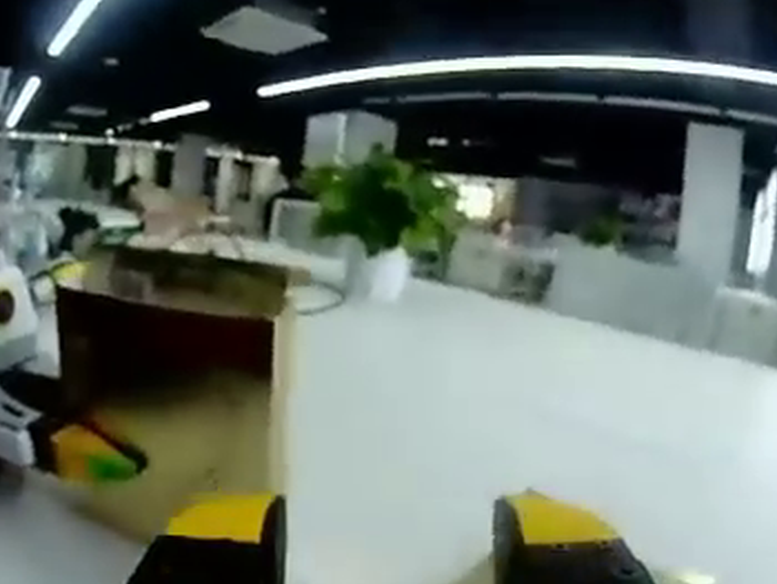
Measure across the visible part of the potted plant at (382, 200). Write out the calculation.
True size ≈ 29.4 cm
Endpoints: (367, 155), (408, 278)
Size in pixels = √((408 − 367)² + (278 − 155)²) = 130 px
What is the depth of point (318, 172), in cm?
97.6
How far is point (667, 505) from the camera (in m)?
0.313
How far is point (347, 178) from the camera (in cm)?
93.6
